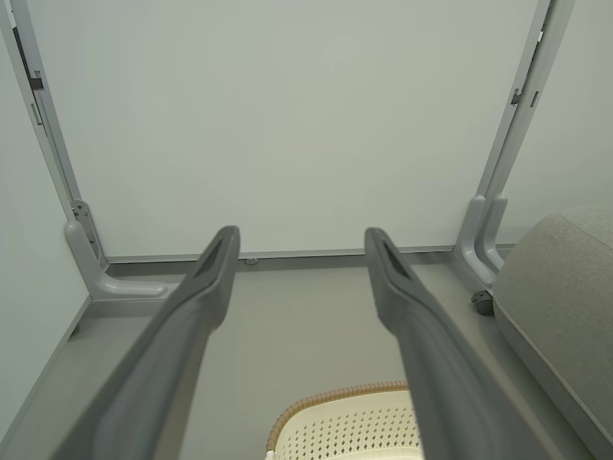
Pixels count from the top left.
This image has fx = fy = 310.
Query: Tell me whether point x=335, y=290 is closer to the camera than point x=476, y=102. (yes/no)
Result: No.
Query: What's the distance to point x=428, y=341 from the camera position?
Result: 7.1 centimetres.
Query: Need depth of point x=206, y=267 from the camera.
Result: 8.7 centimetres.
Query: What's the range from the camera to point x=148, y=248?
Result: 76.1 centimetres.
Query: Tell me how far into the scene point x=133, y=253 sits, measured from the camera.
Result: 76.2 centimetres.
